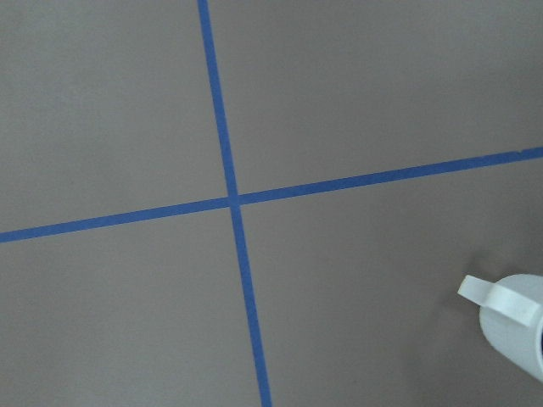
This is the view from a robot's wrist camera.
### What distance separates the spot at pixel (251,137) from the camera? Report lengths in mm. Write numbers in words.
three hundred eighty-two millimetres

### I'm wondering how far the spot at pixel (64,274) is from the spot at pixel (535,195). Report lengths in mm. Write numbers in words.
four hundred fifty-four millimetres

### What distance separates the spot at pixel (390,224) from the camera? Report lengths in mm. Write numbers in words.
three hundred sixty-seven millimetres

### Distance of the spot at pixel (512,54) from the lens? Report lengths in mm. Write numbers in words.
three hundred sixty-six millimetres

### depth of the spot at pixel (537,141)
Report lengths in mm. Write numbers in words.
three hundred sixty millimetres

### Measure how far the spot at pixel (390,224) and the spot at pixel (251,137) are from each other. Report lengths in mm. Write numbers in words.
one hundred fifty-five millimetres

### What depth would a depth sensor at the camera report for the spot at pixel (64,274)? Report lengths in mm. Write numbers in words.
three hundred ninety-one millimetres

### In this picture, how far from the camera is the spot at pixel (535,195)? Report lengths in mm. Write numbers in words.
three hundred fifty-eight millimetres

